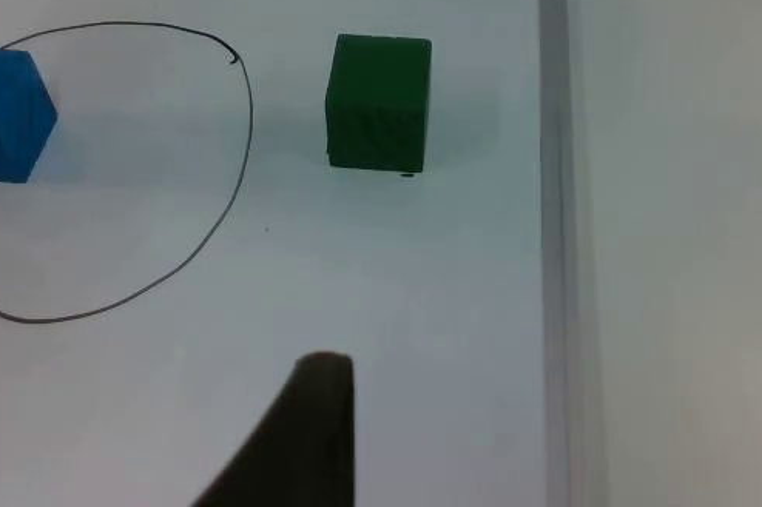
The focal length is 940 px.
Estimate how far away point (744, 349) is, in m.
0.42
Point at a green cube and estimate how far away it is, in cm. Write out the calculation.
Position in the image: (377, 94)
Opposite edges: (373, 168), (381, 37)
Apparent size = √((381 - 373)² + (168 - 37)²) = 131 px
Actual size ≈ 6.7 cm
Depth = focal length × actual size / apparent size = 940 × 6.7 / 131 = 48.1 cm
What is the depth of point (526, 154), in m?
0.49
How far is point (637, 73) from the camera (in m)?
0.53
